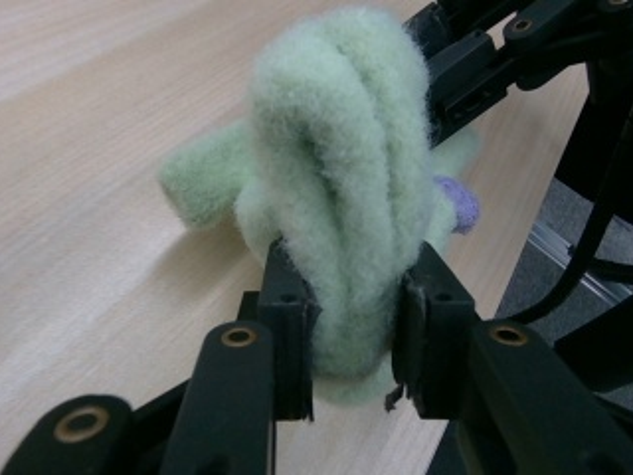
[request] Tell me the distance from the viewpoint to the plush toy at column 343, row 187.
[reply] 3.1 inches
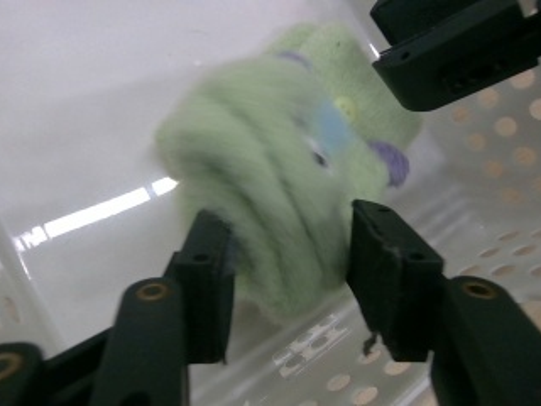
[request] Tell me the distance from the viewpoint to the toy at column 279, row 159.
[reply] 3.3 inches
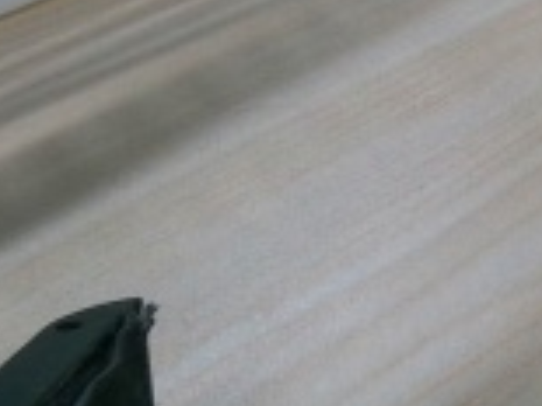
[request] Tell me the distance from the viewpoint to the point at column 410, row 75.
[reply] 6.2 inches
